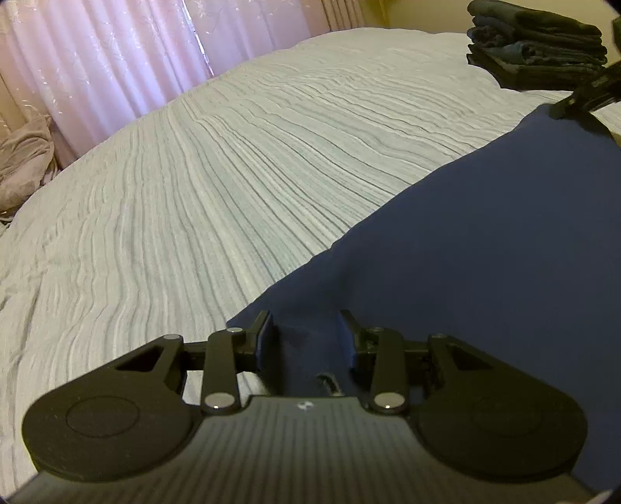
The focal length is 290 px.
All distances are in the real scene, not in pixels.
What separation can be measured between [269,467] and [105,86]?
5.219 ft

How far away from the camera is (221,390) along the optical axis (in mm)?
66

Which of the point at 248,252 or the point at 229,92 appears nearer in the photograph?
the point at 248,252

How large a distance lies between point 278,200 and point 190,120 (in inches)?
18.27

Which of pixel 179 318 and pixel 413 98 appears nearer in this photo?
pixel 179 318

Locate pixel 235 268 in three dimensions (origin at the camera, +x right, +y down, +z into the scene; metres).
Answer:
(-0.058, 0.017, 0.236)

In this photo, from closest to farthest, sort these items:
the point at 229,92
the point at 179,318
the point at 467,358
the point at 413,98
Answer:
the point at 467,358
the point at 179,318
the point at 413,98
the point at 229,92

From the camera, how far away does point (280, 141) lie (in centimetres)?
38.2

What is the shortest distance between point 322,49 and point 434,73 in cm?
53.2

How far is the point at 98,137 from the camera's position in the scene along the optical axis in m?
1.11

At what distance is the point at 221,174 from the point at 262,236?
0.15 metres

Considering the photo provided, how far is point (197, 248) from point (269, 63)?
2.773 ft

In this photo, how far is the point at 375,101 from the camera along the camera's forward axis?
40.8 centimetres

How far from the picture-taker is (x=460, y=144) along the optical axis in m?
0.28

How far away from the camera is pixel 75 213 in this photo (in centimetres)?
44.4

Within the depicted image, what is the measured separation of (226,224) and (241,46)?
136.6cm

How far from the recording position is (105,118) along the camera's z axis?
1.08 meters

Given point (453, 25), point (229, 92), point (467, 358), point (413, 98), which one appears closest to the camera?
point (467, 358)

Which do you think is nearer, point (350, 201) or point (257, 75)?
point (350, 201)

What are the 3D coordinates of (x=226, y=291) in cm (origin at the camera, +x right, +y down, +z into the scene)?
(-6.2, 3.5, 21.9)

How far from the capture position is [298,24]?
1239 millimetres

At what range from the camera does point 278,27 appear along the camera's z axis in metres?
1.20

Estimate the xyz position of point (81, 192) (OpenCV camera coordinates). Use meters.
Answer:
(-0.531, -0.132, 0.523)
